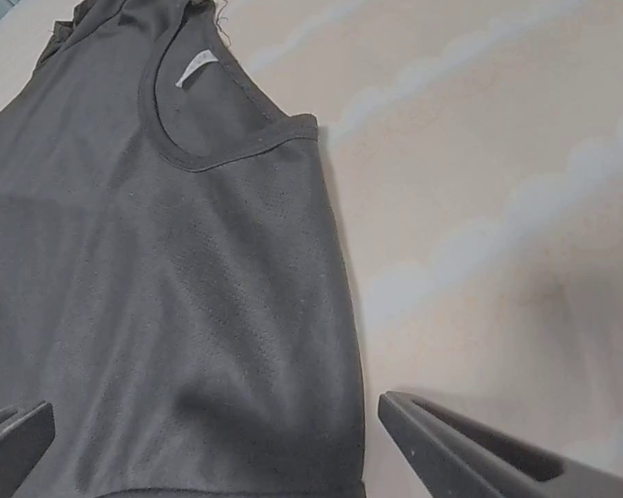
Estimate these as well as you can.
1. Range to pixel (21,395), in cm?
The camera is 14.2 cm from pixel (21,395).
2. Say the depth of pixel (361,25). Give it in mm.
Depth: 176 mm.
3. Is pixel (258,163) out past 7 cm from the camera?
yes
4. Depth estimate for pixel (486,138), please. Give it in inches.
I'd say 5.2 in.
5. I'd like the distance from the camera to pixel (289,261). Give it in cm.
13.4 cm or so.
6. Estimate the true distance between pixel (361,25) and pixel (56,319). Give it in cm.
Roughly 22.9 cm in a straight line.
